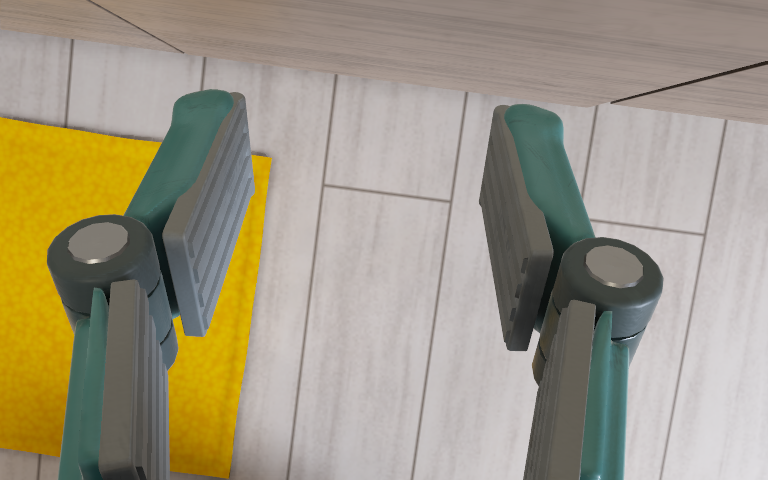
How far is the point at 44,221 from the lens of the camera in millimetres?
1031

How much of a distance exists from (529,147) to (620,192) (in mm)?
968

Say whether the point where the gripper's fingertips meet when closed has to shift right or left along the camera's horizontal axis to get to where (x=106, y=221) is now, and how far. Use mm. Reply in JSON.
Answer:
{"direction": "left", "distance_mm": 38}

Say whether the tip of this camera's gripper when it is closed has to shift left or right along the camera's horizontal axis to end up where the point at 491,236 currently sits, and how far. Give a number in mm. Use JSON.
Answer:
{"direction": "right", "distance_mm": 25}

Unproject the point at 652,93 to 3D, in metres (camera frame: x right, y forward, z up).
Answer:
(0.269, 0.695, 0.147)

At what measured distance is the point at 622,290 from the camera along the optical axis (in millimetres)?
98

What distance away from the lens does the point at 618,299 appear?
0.318ft

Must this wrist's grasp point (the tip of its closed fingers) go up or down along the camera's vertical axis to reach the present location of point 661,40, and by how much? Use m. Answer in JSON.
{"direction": "up", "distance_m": 0.121}

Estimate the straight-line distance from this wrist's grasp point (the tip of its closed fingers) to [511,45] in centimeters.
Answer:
44.1

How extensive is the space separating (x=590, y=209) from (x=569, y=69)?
0.457m

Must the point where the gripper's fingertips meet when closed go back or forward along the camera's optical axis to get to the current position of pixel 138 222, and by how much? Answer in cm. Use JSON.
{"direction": "back", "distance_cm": 3.1}

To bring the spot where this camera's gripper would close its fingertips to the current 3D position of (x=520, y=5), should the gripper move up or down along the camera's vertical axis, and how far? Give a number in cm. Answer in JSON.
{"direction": "up", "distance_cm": 12.9}

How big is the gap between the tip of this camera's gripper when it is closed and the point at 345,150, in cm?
90.0

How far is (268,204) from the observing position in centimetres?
103.4

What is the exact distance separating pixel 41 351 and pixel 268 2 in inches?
30.85

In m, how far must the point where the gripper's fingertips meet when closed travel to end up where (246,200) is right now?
0.026

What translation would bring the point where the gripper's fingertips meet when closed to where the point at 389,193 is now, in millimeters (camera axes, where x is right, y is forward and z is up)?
(12, 897, 59)

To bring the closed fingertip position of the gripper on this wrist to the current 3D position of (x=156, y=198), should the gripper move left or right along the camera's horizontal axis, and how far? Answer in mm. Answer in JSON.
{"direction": "left", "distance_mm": 33}

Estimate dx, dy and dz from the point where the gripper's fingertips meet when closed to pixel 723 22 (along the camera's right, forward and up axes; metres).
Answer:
(0.195, 0.256, 0.112)

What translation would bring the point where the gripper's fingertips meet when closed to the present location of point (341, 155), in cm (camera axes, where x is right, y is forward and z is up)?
(-5.9, 89.0, 11.4)
